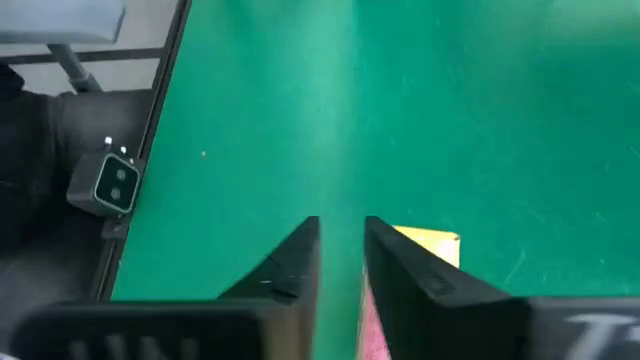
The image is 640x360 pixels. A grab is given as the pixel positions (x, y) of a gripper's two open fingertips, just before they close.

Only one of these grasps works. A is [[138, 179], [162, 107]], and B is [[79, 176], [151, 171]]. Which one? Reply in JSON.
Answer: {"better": "B", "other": "slips"}

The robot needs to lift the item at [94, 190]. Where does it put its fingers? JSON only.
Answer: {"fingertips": [[93, 224], [128, 143]]}

